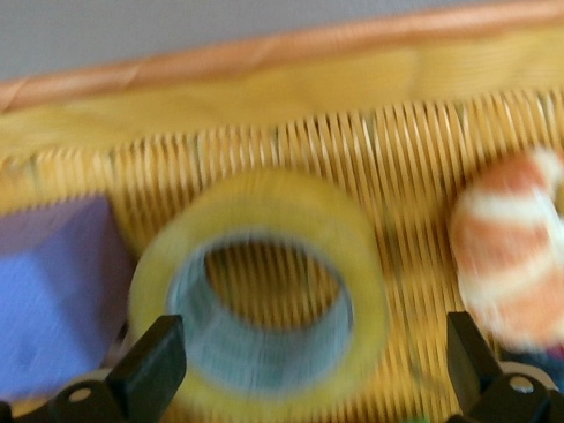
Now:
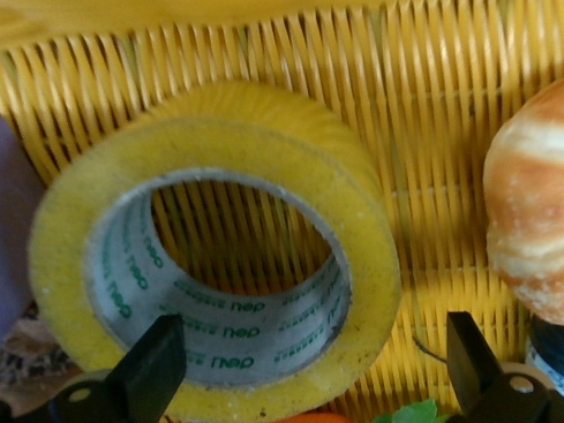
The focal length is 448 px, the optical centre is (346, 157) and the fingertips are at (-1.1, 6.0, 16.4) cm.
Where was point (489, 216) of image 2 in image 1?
[457, 262]
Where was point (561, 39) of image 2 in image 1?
[503, 130]
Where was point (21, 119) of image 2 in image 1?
[114, 196]
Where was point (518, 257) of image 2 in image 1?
[478, 294]
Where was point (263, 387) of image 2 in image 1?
[289, 398]
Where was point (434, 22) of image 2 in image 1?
[410, 121]
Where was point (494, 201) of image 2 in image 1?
[459, 251]
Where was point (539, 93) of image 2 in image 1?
[489, 168]
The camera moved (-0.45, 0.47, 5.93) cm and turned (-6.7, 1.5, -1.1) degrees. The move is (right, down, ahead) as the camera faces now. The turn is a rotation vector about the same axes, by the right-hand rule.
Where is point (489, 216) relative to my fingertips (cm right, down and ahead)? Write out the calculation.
Same point in image 1: (457, 262)
Lens distortion: small
Without the rotation = (457, 262) rotated by (6.7, -1.5, 1.1) degrees = (441, 209)
Disparity in x = 441 - 489 = -48 px
Pixels from centre = 441 - 346 = 95 px
Depth = (focal length * move right - pixels from centre * move ahead) / disparity = (448 * (-0.45) - 95 * 5.93) / (-48) = (-201.6 - 563.35) / (-48) = -764.95 / (-48) = 15.9 cm
Right of the camera = (x - centre x) * depth / focal length = (489 - 346) * 15.9 / 448 = 5.1 cm
Down from the camera = (y - centre y) * depth / focal length = (216 - 157) * 15.9 / 448 = 2.1 cm
Offset = (right, down, depth) - fingertips = (5.1, 2.1, 15.9) - (-1.1, 6.0, 16.4) = (6.2, -3.9, -0.5) cm
If I closed now, would that point be between the fingertips? no
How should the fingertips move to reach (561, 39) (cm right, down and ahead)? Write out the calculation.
Same point in image 1: (503, 130)
Lens distortion: small
Without the rotation = (503, 130) rotated by (6.7, -1.5, 1.1) degrees = (493, 80)
Disparity in x = 493 - 561 = -68 px
Pixels from centre = 493 - 346 = 147 px
Depth = (focal length * move right - pixels from centre * move ahead) / disparity = (448 * (-0.45) - 147 * 5.93) / (-68) = (-201.6 - 871.71) / (-68) = -1073.31 / (-68) = 15.8 cm
Right of the camera = (x - centre x) * depth / focal length = (561 - 346) * 15.8 / 448 = 7.6 cm
Down from the camera = (y - centre y) * depth / focal length = (39 - 157) * 15.8 / 448 = -4.2 cm
Offset = (right, down, depth) - fingertips = (7.6, -4.2, 15.8) - (-1.1, 6.0, 16.4) = (8.7, -10.2, -0.6) cm
If I closed now, would that point be between the fingertips? no
